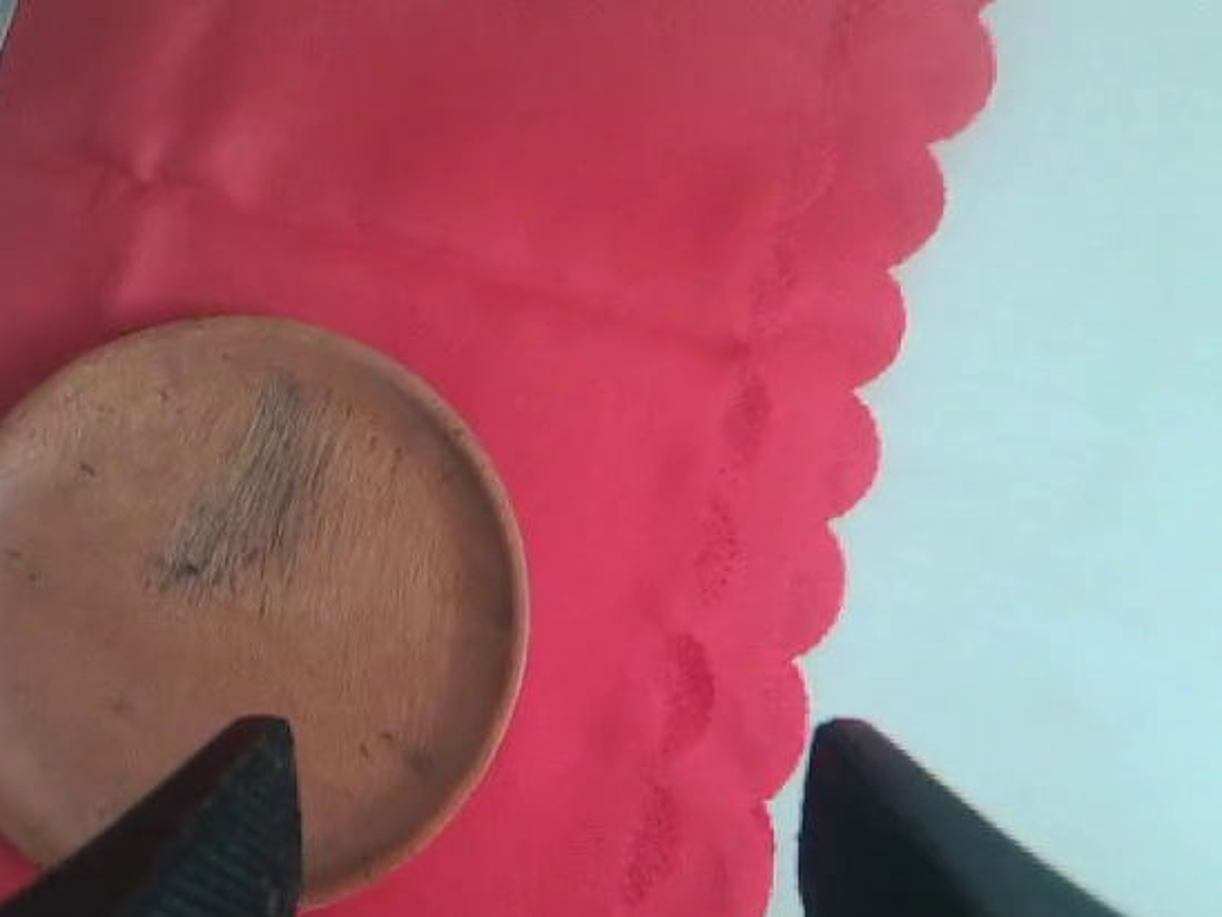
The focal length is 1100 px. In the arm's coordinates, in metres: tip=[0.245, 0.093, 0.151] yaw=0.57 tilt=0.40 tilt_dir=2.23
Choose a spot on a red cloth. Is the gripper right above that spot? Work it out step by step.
Red cloth: pixel (627, 217)
Where the gripper would land: (563, 650)
Error right in the image ≈ 0.015 m
Error up in the image ≈ 0.115 m
Image right, in the arm's axes = (cos(yaw), sin(yaw)) = (cos(0.57), sin(0.57)) = (0.842, 0.540)
Image up, in the arm's axes = (-sin(yaw), cos(yaw)) = (-0.540, 0.842)
Move = error right × image right + error up × image up = 0.015 × (0.842, 0.540) + 0.115 × (-0.540, 0.842) = (-0.049, 0.105) m
Goal = tip + move = (0.245, 0.093) + (-0.049, 0.105) = (0.196, 0.198) m
Length of the move = √((-0.049)² + 0.105²) = 0.116 m
Lined up (within 0.02 m)? 0.116 ≥ 0.02, so no
